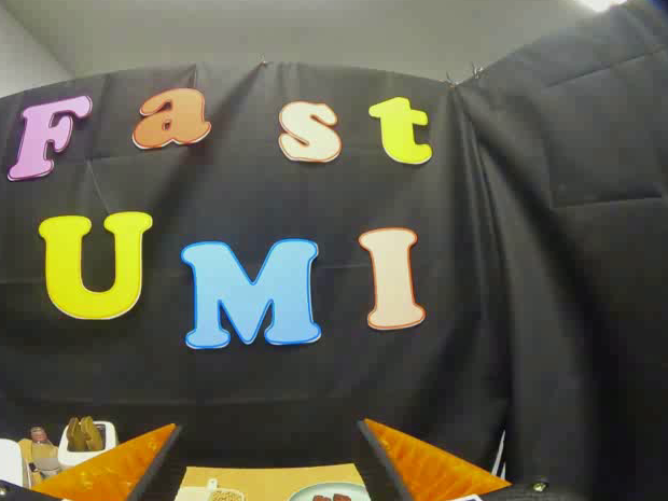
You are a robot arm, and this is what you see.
**depth from camera for the point at (177, 43)**
1737 millimeters.

**Has the point at (524, 269) got more than 400 millimeters of space between it and the camera?**
Yes.

**Between the point at (516, 69) and the point at (183, 422), which is nearer the lens?**
The point at (183, 422).

**please estimate depth for the point at (378, 135)**
1092 millimeters.

**In the actual world, the point at (524, 269) is how far from the point at (225, 111)?**
1025 millimeters.

